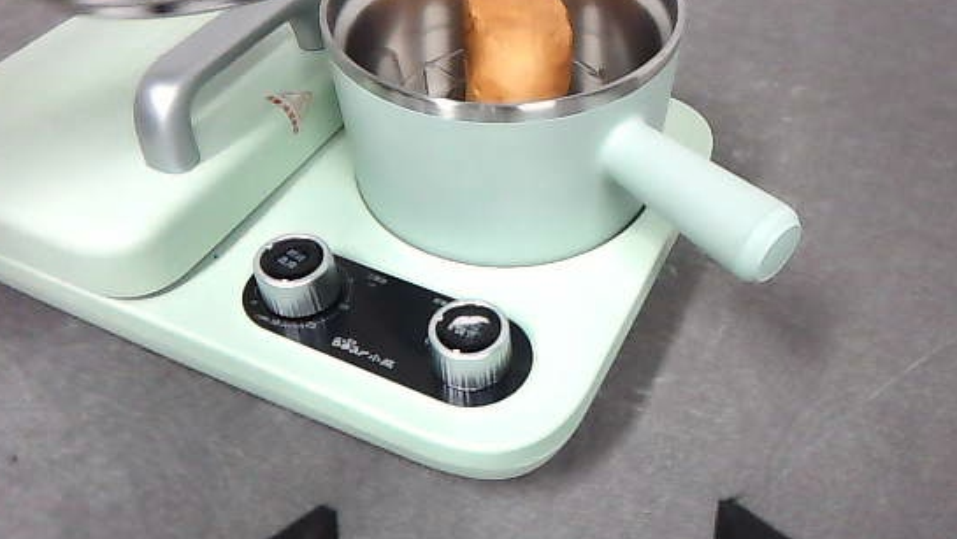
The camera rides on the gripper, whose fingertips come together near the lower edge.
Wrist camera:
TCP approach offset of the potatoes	26 cm.
